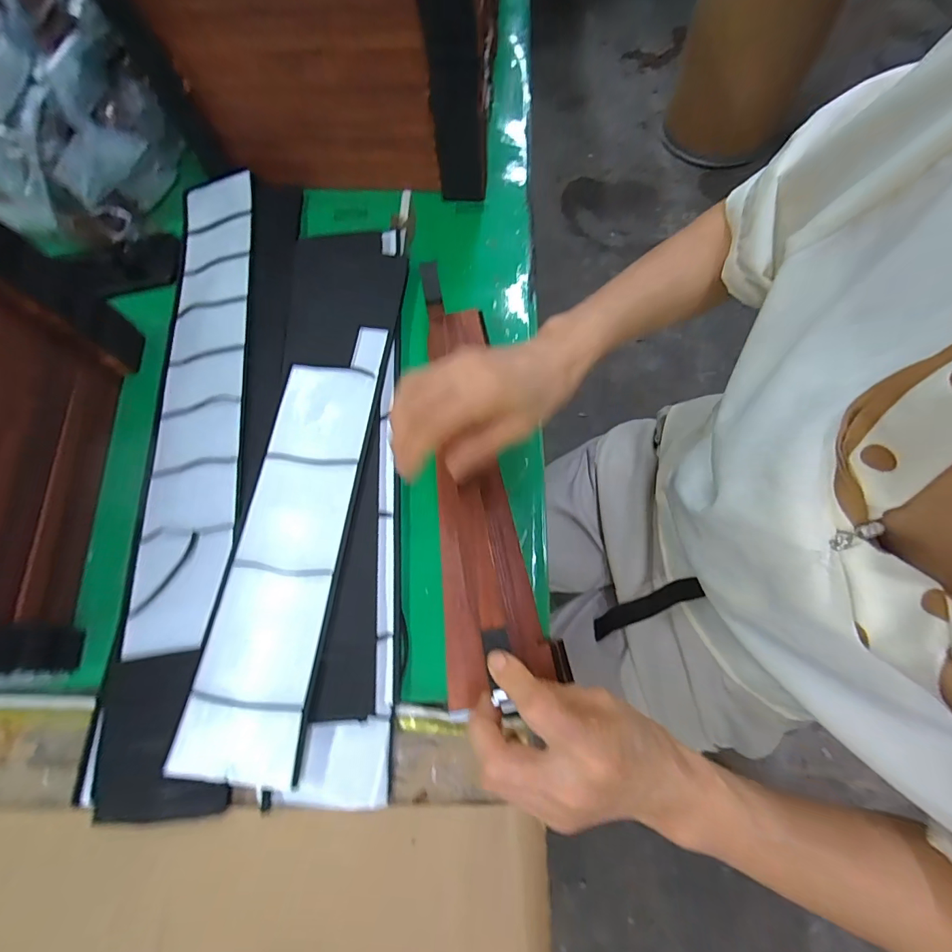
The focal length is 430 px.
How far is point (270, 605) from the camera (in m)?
0.358
